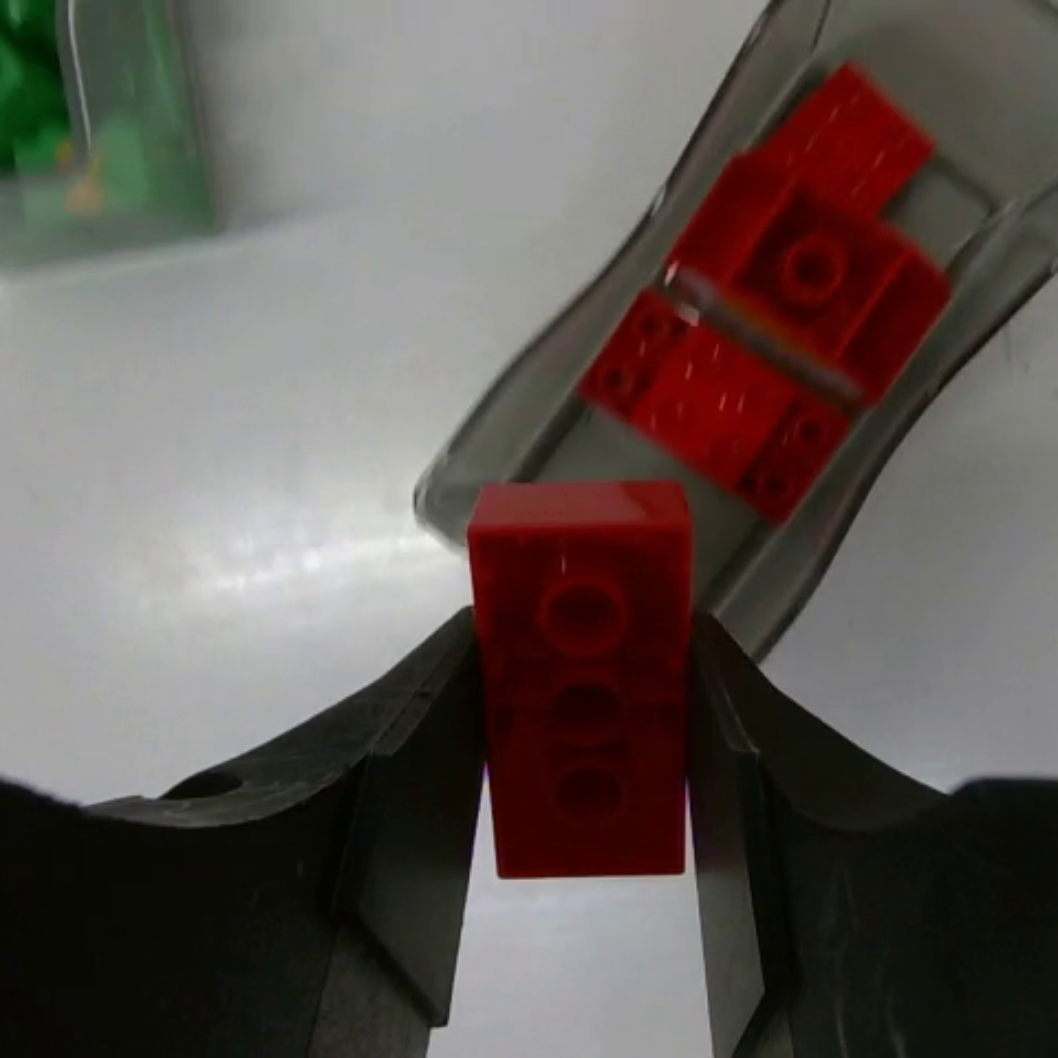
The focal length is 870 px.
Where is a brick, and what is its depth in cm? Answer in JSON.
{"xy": [578, 664], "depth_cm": 12.7}
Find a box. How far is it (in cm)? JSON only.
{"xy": [1043, 155], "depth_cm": 21.0}
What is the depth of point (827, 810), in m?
0.067
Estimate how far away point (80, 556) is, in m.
0.252
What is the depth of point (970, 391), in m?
0.236
